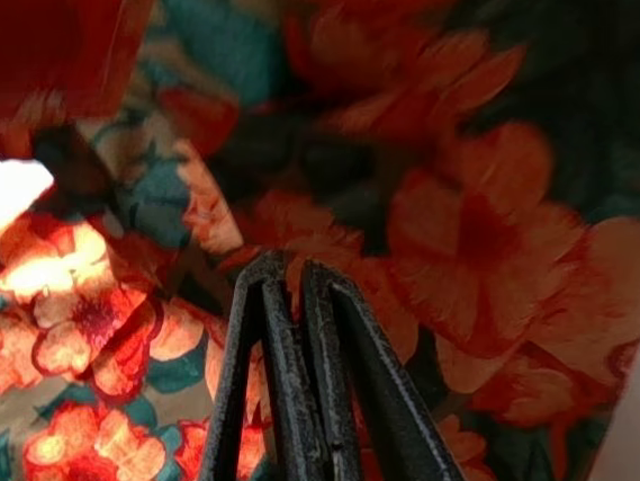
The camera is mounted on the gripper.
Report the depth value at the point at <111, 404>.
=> Somewhere near 48 centimetres.
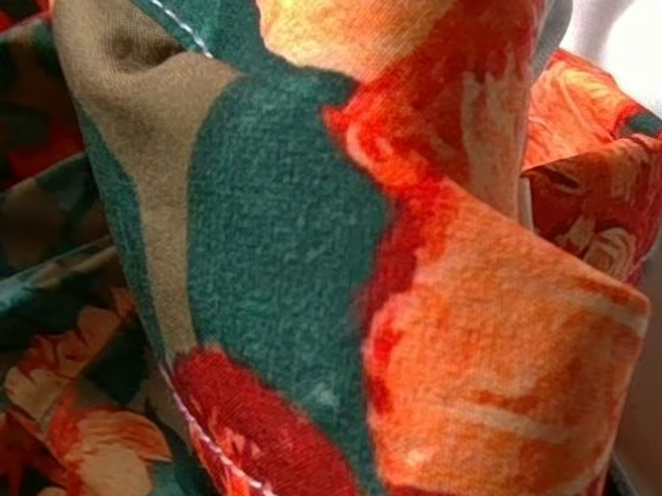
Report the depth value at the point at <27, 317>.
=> Somewhere near 26 centimetres.
